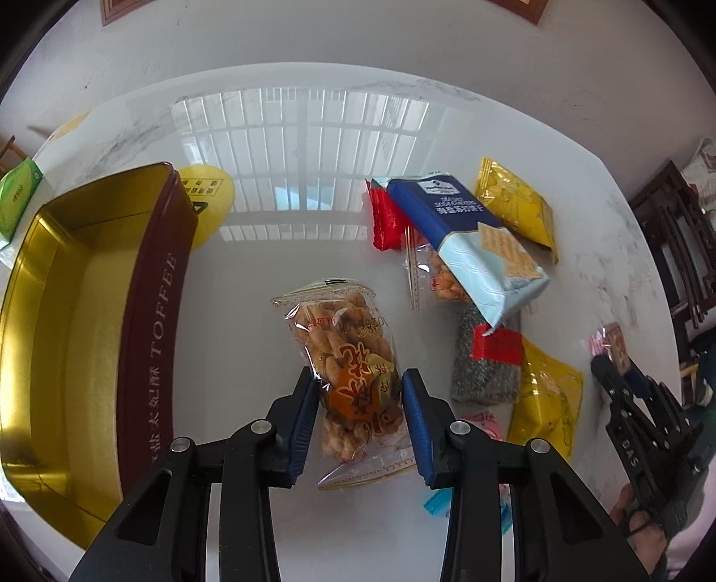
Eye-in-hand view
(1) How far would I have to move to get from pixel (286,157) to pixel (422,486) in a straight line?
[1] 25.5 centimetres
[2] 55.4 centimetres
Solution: 1
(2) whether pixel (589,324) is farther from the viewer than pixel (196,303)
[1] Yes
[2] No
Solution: 1
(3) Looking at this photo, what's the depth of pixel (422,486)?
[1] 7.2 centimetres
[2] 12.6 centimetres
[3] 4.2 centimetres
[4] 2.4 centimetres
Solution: 2
